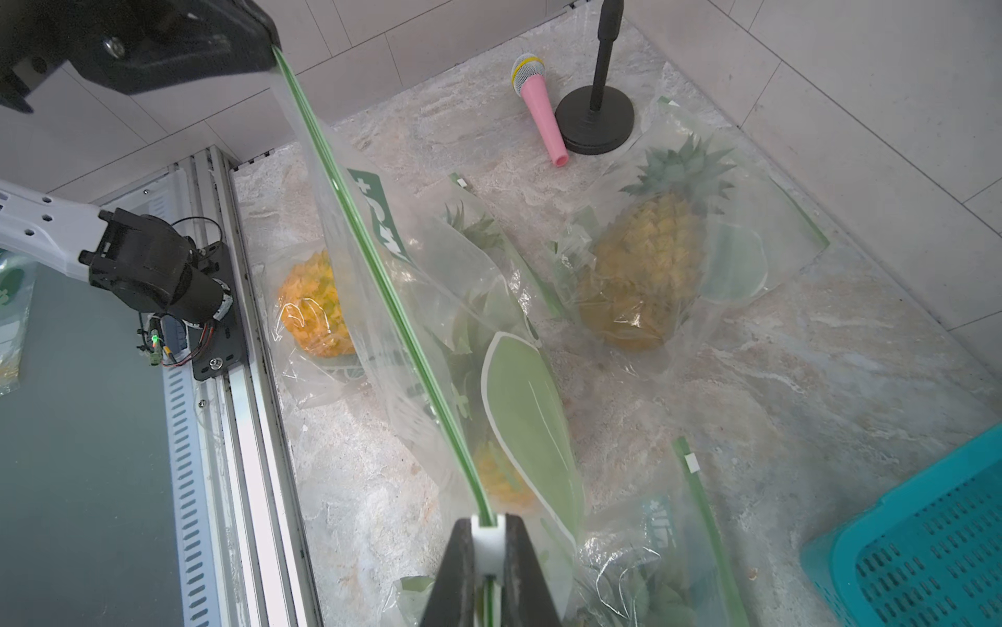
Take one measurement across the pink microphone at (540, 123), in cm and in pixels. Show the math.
Real size ≈ 15.8 cm
Opposite edges: (522, 55), (551, 160)
Size in pixels = √((551 - 522)² + (160 - 55)²) = 109 px
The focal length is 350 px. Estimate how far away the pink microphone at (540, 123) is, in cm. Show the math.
Depth = focal length · real size / size in pixels = 350 · 15.8 / 109 = 50.7 cm
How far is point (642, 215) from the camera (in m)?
0.36
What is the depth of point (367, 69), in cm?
64.5
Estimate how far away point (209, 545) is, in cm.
40.0
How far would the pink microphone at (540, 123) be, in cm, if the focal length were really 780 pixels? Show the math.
Depth = focal length · real size / size in pixels = 780 · 15.8 / 109 = 113.1 cm
